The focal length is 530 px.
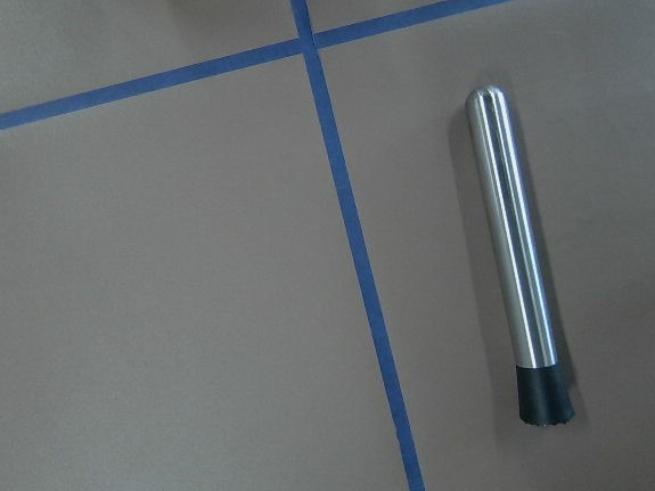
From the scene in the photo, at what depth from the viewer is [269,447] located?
350 millimetres

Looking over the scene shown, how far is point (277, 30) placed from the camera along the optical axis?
33.3 cm

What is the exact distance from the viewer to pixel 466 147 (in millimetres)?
339

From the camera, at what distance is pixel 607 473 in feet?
1.16

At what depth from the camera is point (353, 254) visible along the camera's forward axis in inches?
13.47

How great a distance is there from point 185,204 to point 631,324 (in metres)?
0.30

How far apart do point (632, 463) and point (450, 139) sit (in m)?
0.24

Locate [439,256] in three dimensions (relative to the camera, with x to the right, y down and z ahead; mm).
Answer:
(72, 7, 343)

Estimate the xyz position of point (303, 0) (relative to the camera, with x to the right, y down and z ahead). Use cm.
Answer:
(-1.5, -15.5, 33.2)

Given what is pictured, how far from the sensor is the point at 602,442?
351 mm

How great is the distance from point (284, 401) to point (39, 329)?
0.17 metres

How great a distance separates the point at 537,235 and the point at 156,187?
0.808 ft

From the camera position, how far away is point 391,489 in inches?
13.85

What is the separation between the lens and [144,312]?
344mm

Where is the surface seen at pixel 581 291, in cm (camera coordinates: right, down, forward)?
(16.4, 2.9, 34.5)

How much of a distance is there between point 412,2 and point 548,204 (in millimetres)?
154

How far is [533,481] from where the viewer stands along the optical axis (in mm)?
352

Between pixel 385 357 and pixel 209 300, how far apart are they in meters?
0.12
